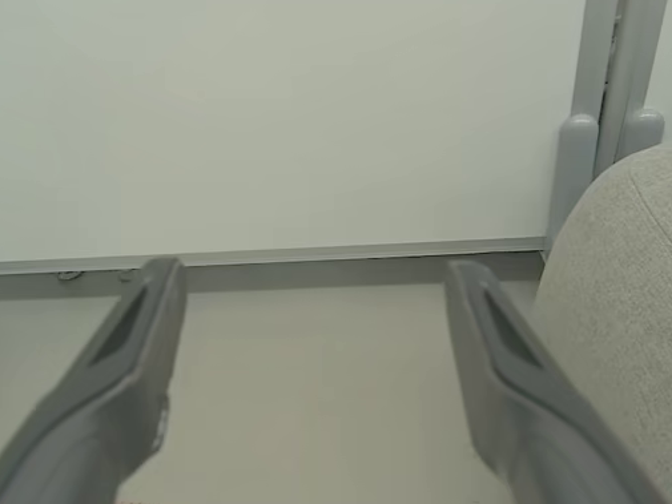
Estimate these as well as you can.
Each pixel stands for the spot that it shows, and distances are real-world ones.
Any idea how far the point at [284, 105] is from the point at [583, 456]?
670 millimetres
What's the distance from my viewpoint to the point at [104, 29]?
661 millimetres
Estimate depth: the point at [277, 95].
706 millimetres
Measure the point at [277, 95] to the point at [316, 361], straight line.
307 millimetres
